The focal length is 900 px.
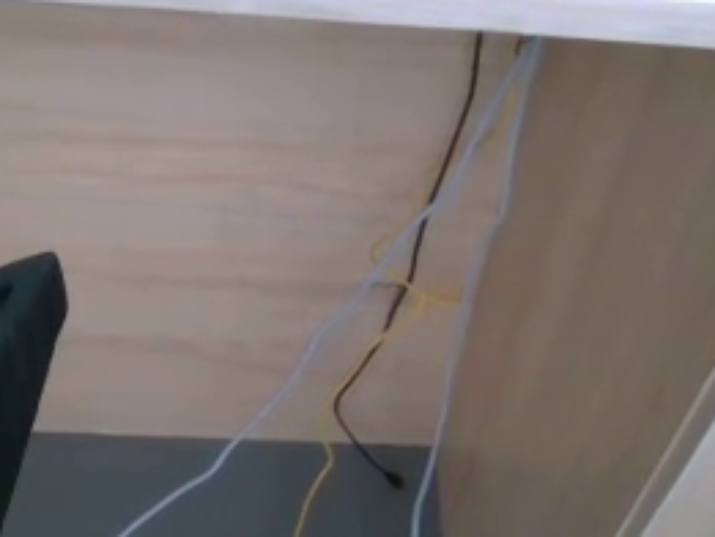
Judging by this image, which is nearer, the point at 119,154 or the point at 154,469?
the point at 119,154

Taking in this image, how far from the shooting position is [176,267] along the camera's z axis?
1.06m

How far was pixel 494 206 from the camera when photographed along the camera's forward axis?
98.2cm

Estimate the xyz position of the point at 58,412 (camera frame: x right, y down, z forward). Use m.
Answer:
(-0.412, 0.200, 1.253)

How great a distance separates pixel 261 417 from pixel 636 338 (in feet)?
2.44

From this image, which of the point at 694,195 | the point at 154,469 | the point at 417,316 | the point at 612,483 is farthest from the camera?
the point at 154,469

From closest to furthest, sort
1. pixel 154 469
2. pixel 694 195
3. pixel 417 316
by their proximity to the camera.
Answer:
pixel 694 195
pixel 417 316
pixel 154 469

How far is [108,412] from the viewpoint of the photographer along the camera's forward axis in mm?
1249

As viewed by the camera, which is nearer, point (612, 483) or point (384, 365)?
point (612, 483)

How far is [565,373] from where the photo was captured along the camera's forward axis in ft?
2.42

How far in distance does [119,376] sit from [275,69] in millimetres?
512

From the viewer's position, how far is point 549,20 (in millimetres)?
314

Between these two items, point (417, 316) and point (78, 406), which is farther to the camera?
point (78, 406)

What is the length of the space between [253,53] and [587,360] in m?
0.43

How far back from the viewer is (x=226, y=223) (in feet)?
3.34

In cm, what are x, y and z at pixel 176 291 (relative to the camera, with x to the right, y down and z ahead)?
(-21.5, 2.9, 109.0)

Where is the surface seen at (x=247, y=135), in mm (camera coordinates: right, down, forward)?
(-111, -134, 936)

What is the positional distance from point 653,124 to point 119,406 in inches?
34.27

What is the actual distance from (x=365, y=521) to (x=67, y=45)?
0.70 m

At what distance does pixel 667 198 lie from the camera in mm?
569

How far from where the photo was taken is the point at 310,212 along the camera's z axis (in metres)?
1.00

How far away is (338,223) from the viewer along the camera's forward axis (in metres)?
1.02

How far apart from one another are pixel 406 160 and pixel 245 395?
0.44 metres
